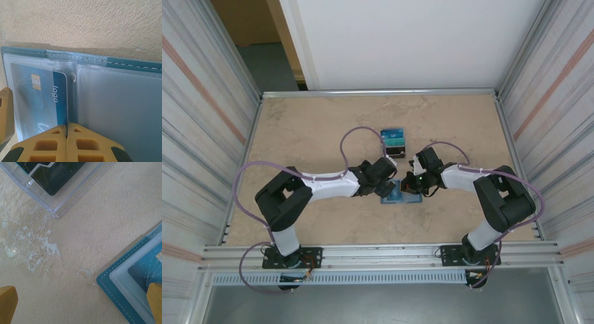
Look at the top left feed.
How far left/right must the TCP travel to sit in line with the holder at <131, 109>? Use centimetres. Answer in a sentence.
The left-right offset of the holder at <131, 109> with respect to the end effector is 3.2 cm right.
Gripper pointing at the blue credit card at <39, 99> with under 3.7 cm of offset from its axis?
Yep.
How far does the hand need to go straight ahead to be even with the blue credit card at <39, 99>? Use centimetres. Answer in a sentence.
In the pointing direction, the distance still to close between the jaws and the blue credit card at <39, 99> is 2.2 cm.
